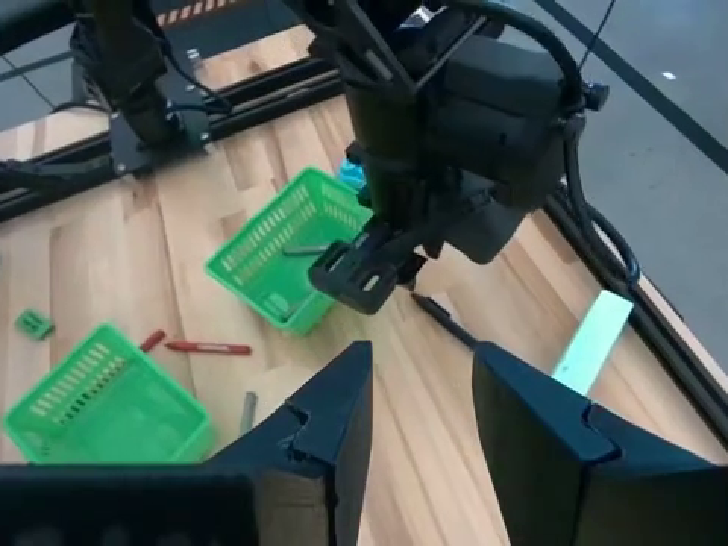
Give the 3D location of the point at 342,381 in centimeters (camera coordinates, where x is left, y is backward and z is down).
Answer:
(0.4, -8.3, 1.8)

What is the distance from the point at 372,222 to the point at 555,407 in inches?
11.22

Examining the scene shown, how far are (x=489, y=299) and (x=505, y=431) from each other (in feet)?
1.279

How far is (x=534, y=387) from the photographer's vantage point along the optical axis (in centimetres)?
8.0

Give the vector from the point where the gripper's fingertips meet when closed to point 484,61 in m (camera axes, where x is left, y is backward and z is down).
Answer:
(-0.043, -0.124, -0.120)

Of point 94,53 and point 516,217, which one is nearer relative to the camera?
point 516,217

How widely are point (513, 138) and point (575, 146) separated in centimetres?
4.5

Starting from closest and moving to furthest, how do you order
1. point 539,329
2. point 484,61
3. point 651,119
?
point 484,61, point 539,329, point 651,119

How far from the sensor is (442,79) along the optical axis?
24.4 cm

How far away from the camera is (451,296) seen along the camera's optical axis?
0.472 metres

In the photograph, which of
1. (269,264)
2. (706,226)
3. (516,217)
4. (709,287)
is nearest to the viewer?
(516,217)

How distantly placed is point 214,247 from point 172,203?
0.314 feet

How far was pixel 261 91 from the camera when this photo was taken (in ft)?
2.174

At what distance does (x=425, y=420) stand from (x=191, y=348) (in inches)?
9.24

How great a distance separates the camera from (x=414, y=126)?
0.269 m

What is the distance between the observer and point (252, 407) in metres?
0.443

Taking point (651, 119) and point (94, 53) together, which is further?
point (651, 119)

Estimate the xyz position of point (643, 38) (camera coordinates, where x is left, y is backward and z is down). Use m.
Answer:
(-1.104, -1.896, -0.923)

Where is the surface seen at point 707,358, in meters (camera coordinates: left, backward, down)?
(-0.284, -0.393, 0.071)

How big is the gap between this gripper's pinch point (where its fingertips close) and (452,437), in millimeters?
322

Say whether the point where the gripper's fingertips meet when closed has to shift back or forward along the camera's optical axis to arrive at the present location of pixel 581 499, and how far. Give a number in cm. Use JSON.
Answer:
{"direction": "back", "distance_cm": 4.8}

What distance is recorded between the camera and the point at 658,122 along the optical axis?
165.4 cm

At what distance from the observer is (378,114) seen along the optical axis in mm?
268

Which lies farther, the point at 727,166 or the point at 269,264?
the point at 727,166

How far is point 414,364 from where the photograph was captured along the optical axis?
0.441 m

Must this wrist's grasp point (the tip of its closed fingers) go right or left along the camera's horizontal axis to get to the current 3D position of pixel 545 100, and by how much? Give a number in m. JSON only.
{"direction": "right", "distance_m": 0.069}

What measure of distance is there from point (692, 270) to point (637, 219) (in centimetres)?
21.6
